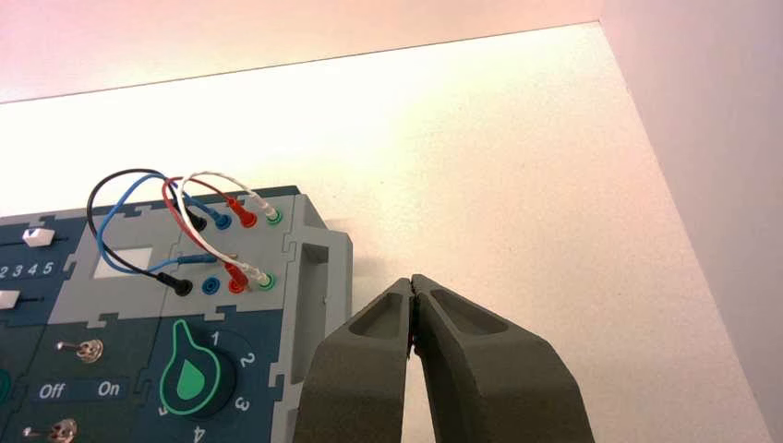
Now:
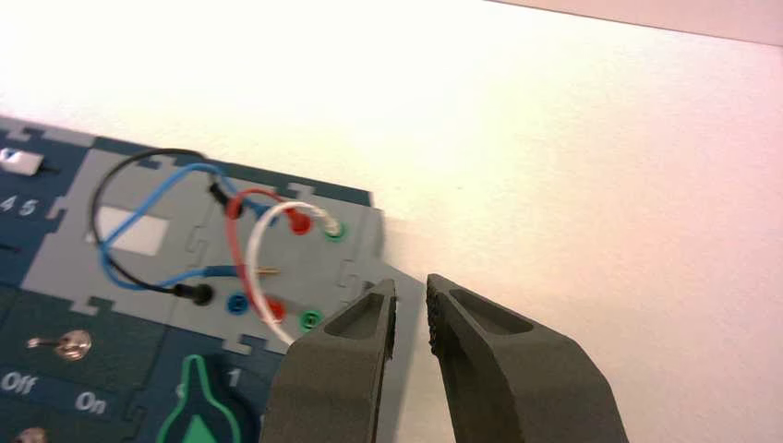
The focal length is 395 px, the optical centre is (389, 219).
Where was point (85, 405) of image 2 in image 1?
[104, 392]
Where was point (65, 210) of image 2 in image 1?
[75, 262]
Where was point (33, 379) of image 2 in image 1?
[62, 385]
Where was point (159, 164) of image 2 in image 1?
[140, 212]
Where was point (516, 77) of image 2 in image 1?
[408, 95]
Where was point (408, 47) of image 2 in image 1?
[323, 99]
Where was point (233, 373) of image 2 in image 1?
[214, 335]
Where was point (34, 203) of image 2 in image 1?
[51, 264]
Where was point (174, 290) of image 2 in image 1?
[157, 276]
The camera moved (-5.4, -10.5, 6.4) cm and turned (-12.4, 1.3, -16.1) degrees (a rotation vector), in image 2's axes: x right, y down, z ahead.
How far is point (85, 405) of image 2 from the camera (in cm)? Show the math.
Match in image 1: (104, 392)
Lens distortion: small
Corrected for the turn = (104, 392) rotated by (12.4, -1.3, 16.1) degrees = (80, 219)
Shift in y = 219 - 405 = -186 px
Pixels from centre = 219 - 219 = 0 px
Depth = (focal length * move down - pixels from centre * move ahead) / shift = (395 * (-10.5) - 0 * 6.4) / (-186) = (-4147.5 - 0) / (-186) = -4147.5 / (-186) = 22.3 cm
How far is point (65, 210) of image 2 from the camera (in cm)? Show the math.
Match in image 1: (75, 262)
Lens distortion: small
Corrected for the turn = (75, 262) rotated by (12.4, -1.3, 16.1) degrees = (65, 83)
Shift in y = 83 - 210 = -127 px
Pixels from centre = 83 - 219 = -136 px
Depth = (focal length * move down - pixels from centre * move ahead) / shift = (395 * (-10.5) - (-136) * 6.4) / (-127) = (-4147.5 - (-870.4)) / (-127) = -3277.1 / (-127) = 25.8 cm
